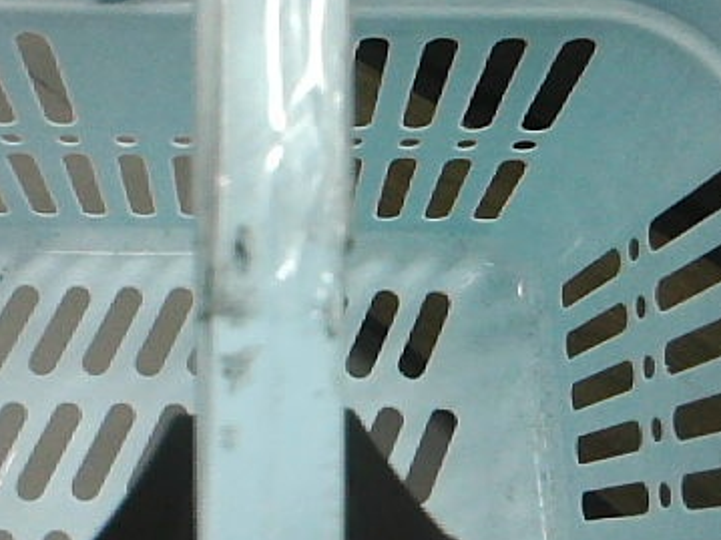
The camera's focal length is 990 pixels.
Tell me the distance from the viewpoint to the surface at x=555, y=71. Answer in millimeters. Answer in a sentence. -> I'd estimate 276 millimetres.
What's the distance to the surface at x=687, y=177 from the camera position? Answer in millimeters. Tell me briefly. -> Somewhere near 255 millimetres.
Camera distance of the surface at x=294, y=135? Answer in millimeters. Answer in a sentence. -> It's roughly 94 millimetres from the lens.
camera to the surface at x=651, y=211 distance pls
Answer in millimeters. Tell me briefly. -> Looks like 277 millimetres.
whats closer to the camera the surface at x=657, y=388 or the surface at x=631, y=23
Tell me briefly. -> The surface at x=631, y=23, it seems.
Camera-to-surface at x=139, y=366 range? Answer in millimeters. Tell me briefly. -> Around 331 millimetres.
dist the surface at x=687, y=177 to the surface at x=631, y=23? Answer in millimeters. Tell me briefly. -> roughly 44 millimetres
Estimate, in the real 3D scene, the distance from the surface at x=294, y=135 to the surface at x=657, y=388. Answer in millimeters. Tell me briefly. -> Approximately 202 millimetres.
